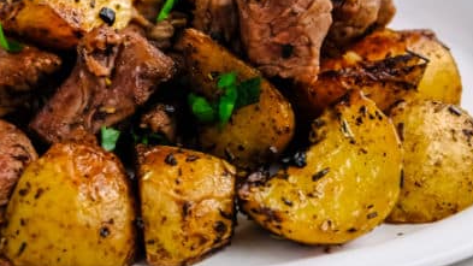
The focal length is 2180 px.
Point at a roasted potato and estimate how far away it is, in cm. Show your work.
Pixel: (332, 178)
Edges: (270, 231), (394, 128)
Apparent span = √((394 − 270)² + (231 − 128)²) = 161 px
Physical span ≈ 4.0 cm
Distance = focal length × physical span / apparent span = 2180 × 4.0 / 161 = 54.2 cm
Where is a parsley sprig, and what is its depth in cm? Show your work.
Pixel: (225, 99)
Edges: (194, 114), (261, 80)
Apparent span = √((261 − 194)² + (114 − 80)²) = 75 px
Physical span ≈ 2.0 cm
Distance = focal length × physical span / apparent span = 2180 × 2.0 / 75 = 58.1 cm
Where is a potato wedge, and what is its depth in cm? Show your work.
Pixel: (385, 71)
Edges: (296, 87), (455, 60)
Apparent span = √((455 − 296)² + (87 − 60)²) = 161 px
Physical span ≈ 4.3 cm
Distance = focal length × physical span / apparent span = 2180 × 4.3 / 161 = 58.2 cm
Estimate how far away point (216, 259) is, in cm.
54.0
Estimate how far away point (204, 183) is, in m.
0.54
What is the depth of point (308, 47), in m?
0.56
